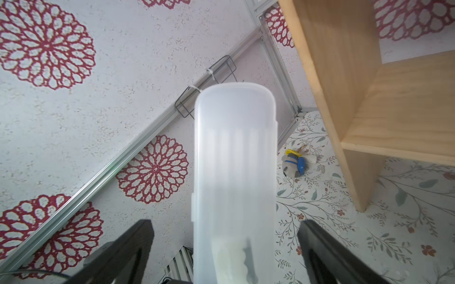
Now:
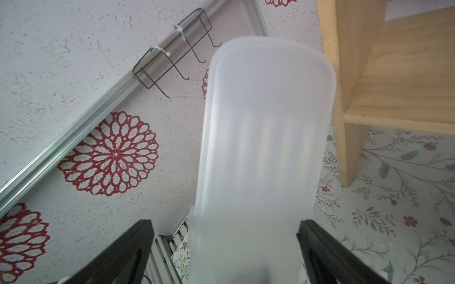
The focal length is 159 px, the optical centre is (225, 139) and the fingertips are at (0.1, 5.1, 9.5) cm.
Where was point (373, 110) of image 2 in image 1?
[365, 140]
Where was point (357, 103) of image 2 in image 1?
[352, 133]
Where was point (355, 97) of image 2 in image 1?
[350, 128]
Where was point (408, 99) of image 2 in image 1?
[393, 131]
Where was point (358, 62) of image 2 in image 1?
[351, 97]
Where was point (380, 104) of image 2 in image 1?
[371, 135]
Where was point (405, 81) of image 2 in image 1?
[392, 116]
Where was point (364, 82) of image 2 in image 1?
[359, 116]
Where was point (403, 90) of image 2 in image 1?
[390, 124]
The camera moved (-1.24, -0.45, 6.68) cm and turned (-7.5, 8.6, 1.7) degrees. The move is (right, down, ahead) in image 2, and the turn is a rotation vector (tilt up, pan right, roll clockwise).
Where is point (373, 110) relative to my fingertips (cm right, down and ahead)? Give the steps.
In image 1: (365, 140)
Lens distortion: small
Without the rotation = (365, 140) rotated by (7.5, -8.6, -1.7) degrees = (328, 117)
Parallax in x = 328 - 373 = -45 px
Pixels from centre = 328 - 225 = 103 px
Depth = (focal length * move right - pixels from centre * move ahead) / parallax = (159 * (-1.24) - 103 * 6.68) / (-45) = (-197.16 - 688.04) / (-45) = -885.2 / (-45) = 19.7 cm
Right of the camera ≈ 18.4 cm
Down from the camera ≈ -3.3 cm
From the fingertips = (right, down, depth) - fingertips = (18.4, -3.3, 19.7) - (0.1, 5.1, 9.5) = (18.3, -8.4, 10.2) cm
Between the fingers? no
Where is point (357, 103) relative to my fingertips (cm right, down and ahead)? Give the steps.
In image 1: (352, 133)
Lens distortion: small
Without the rotation = (352, 133) rotated by (7.5, -8.6, -1.7) degrees = (318, 110)
Parallax in x = 318 - 357 = -39 px
Pixels from centre = 318 - 225 = 93 px
Depth = (focal length * move right - pixels from centre * move ahead) / parallax = (159 * (-1.24) - 93 * 6.68) / (-39) = (-197.16 - 621.24) / (-39) = -818.4 / (-39) = 21.0 cm
Right of the camera ≈ 17.5 cm
Down from the camera ≈ -4.4 cm
From the fingertips = (right, down, depth) - fingertips = (17.5, -4.4, 21.0) - (0.1, 5.1, 9.5) = (17.4, -9.5, 11.5) cm
Between the fingers? no
